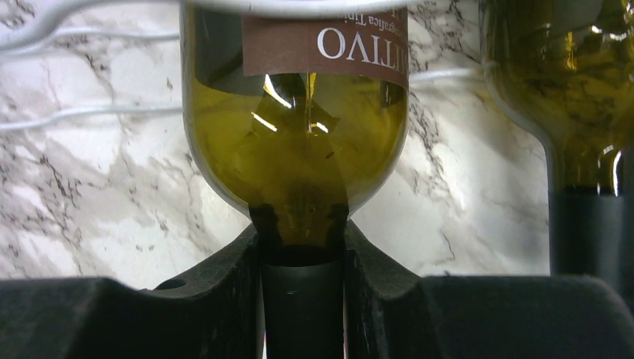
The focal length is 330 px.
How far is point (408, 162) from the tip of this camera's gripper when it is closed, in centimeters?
6.5

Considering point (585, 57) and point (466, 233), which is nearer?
point (585, 57)

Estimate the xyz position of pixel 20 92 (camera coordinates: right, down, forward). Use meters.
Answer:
(-0.176, -0.053, 0.190)

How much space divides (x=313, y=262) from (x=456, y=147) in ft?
0.353

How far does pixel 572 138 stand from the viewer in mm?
114

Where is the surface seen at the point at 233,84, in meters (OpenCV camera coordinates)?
(-0.024, -0.027, 0.091)

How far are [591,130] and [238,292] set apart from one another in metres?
0.126

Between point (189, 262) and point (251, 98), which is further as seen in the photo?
point (189, 262)

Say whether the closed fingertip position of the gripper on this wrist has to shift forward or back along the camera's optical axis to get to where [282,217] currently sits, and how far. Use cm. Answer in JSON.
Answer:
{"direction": "back", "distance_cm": 4.7}

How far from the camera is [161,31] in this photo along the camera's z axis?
180 millimetres

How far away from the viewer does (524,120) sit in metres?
0.124

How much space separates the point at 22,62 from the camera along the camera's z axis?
188mm

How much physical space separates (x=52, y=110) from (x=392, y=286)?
0.219m

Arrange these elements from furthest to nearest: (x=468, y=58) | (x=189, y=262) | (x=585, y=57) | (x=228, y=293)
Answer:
1. (x=189, y=262)
2. (x=468, y=58)
3. (x=585, y=57)
4. (x=228, y=293)

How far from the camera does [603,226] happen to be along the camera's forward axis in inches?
4.58

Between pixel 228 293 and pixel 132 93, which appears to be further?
pixel 132 93

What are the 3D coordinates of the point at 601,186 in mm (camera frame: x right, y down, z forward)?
(101, 2, 115)

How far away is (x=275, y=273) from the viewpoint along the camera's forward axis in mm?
106

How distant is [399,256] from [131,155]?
16.2 centimetres

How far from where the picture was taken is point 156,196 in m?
0.186

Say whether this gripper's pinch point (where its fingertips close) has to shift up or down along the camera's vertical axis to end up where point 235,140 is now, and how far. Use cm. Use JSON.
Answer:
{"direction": "up", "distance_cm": 3.1}

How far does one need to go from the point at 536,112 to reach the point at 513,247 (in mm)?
85

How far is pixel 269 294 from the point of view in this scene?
0.358 feet

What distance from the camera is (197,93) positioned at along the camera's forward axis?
9.8 centimetres

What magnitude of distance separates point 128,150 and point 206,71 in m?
0.121

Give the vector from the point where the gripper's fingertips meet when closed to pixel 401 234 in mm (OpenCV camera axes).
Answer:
(50, 10, 27)

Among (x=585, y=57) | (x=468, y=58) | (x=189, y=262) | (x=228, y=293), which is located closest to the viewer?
(x=228, y=293)
